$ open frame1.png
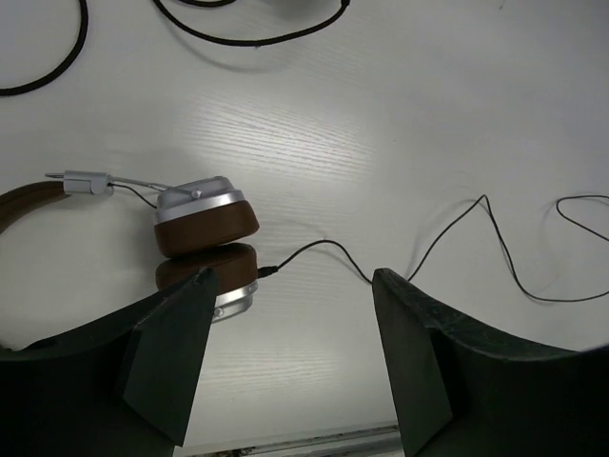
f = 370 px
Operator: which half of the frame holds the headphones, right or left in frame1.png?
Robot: left
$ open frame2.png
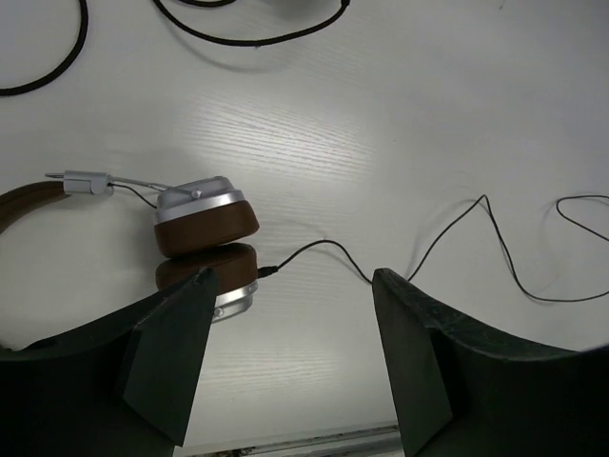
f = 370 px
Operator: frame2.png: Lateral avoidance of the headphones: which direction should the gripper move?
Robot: right
